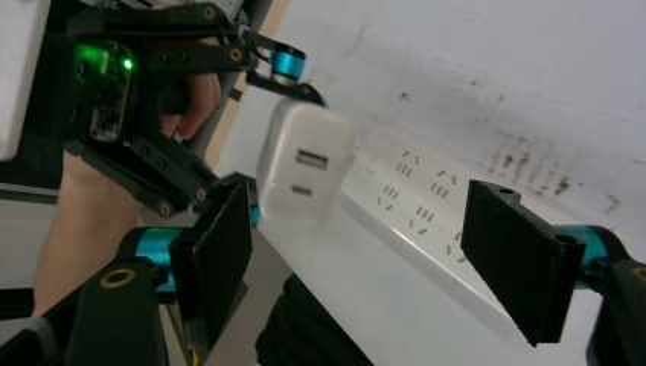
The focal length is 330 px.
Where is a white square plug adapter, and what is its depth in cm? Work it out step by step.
Pixel: (288, 194)
Edge pixels: (289, 222), (318, 105)
Size in pixels = sqrt((318 - 289)**2 + (222 - 105)**2) = 121 px
Real size ~ 6.5 cm
Depth = focal length * real size / size in pixels = 330 * 6.5 / 121 = 17.7 cm
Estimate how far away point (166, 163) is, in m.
0.182
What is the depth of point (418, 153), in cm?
31.6
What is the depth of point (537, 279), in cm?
7.4
